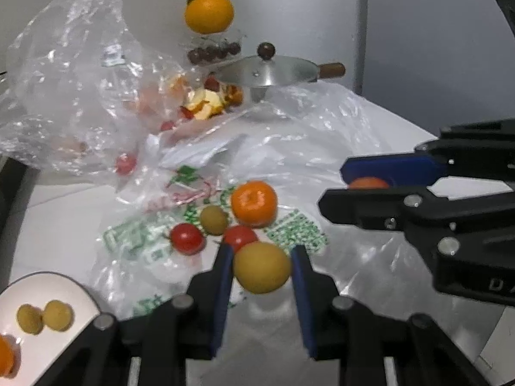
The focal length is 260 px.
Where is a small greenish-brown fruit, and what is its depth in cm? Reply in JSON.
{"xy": [213, 219], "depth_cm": 22.3}
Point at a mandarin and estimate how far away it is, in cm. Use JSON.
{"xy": [253, 203], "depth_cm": 22.1}
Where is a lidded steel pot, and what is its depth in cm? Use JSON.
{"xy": [271, 73], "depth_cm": 36.2}
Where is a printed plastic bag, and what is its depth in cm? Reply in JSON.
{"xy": [159, 241], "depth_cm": 22.2}
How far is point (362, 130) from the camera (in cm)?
23.1
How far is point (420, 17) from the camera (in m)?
0.381
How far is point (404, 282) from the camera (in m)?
0.180
